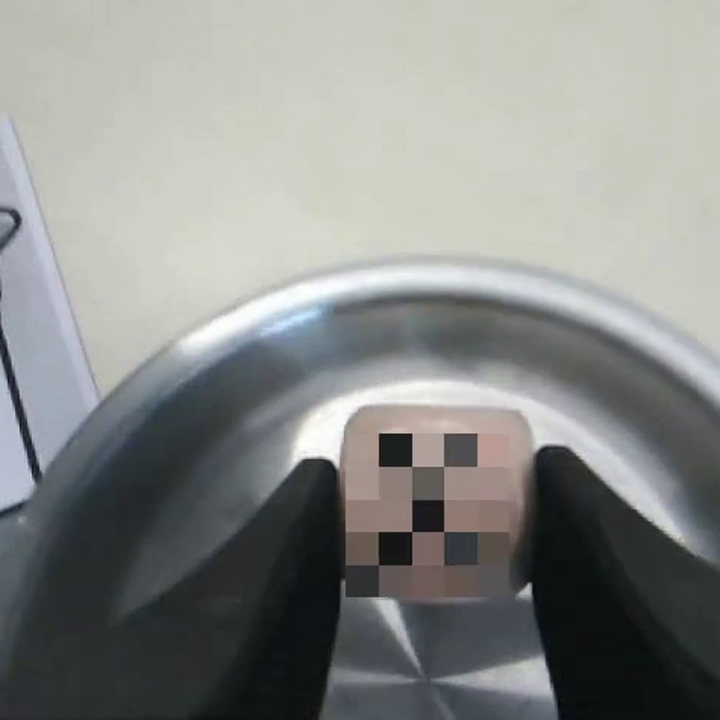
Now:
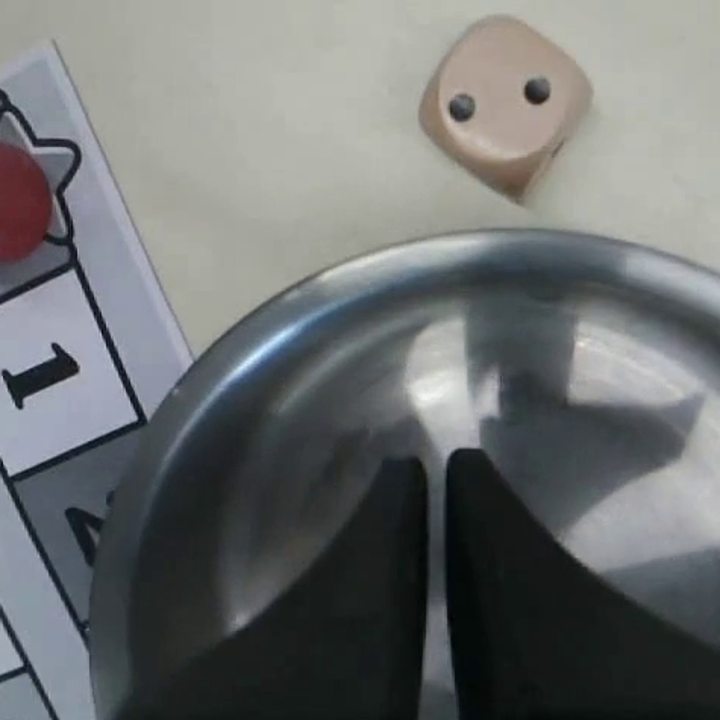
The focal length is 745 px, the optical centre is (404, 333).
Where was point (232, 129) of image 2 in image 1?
[178, 206]
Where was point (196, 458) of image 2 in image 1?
[106, 501]
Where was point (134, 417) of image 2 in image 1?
[32, 489]
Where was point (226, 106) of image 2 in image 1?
[175, 186]
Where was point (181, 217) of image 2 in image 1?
[116, 285]
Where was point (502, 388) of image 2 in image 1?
hidden
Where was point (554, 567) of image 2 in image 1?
on the gripper
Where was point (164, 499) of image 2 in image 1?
[65, 543]
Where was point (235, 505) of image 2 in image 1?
[139, 577]
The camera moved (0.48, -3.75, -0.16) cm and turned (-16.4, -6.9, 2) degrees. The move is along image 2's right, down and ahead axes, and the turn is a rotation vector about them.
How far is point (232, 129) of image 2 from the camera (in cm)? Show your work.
In image 1: (178, 206)
Lens distortion: small
Corrected for the turn = (178, 206) rotated by (16.4, 6.9, -2) degrees = (249, -16)
Parallax in y = -16 − 129 = -145 px
Pixels from centre = -16 − 333 = -349 px
Depth = (focal length × move down − pixels from centre × move ahead) / parallax = (745 × (-3.75) − (-349) × (-0.16)) / (-145) = (-2793.75 − 55.84) / (-145) = -2849.59 / (-145) = 19.7 cm
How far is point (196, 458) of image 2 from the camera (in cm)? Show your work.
In image 1: (106, 501)
Lens distortion: small
Corrected for the turn = (106, 501) rotated by (16.4, 6.9, -2) degrees = (214, 291)
Parallax in y = 291 − 458 = -167 px
Pixels from centre = 291 − 333 = -42 px
Depth = (focal length × move down − pixels from centre × move ahead) / parallax = (745 × (-3.75) − (-42) × (-0.16)) / (-167) = (-2793.75 − 6.72) / (-167) = -2800.47 / (-167) = 16.8 cm
